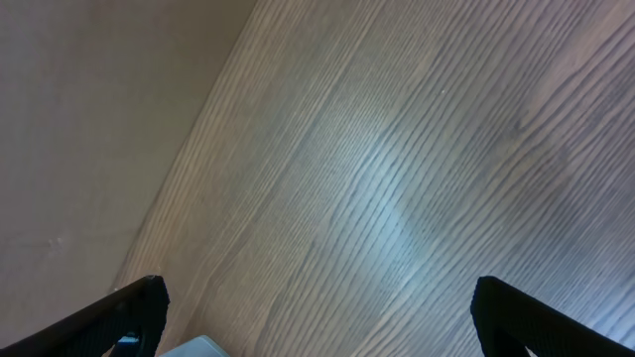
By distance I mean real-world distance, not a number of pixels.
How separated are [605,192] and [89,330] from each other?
41.9cm

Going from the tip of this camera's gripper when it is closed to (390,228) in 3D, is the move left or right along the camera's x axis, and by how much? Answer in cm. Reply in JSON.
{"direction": "right", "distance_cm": 9.2}

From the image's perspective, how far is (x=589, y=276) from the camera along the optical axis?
321 millimetres

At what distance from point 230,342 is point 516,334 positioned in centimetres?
47.6

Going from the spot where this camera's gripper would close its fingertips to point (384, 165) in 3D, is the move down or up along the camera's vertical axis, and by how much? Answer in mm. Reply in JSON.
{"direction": "up", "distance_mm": 50}

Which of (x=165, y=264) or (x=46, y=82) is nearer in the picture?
(x=46, y=82)

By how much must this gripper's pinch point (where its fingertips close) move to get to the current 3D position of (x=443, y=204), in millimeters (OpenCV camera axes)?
(148, -3, 274)

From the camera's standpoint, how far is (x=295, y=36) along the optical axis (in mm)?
433

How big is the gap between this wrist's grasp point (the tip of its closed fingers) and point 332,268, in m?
0.331

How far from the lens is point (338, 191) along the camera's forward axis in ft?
1.352

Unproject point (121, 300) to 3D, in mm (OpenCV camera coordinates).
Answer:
(-46, 29, 76)

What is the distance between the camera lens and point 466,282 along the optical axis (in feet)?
1.182

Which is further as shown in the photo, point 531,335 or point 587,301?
point 587,301

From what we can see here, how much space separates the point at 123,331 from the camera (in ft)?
0.249

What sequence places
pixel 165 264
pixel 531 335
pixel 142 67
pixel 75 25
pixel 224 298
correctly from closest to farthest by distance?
pixel 531 335 → pixel 75 25 → pixel 142 67 → pixel 224 298 → pixel 165 264

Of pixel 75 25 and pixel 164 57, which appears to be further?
pixel 164 57

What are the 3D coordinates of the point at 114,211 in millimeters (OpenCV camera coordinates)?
(-292, 50, 467)

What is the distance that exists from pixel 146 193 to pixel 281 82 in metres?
0.272

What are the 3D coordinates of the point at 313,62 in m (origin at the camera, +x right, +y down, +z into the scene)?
(-0.002, -0.151, 0.424)

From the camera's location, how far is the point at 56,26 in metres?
0.285

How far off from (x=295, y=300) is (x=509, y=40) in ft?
1.326

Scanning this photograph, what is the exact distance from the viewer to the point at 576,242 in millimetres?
325

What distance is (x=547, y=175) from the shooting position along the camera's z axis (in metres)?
0.334

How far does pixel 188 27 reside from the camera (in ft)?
1.288

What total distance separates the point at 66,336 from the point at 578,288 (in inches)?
16.52

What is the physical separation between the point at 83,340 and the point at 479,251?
0.374 meters

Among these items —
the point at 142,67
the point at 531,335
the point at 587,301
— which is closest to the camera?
the point at 531,335
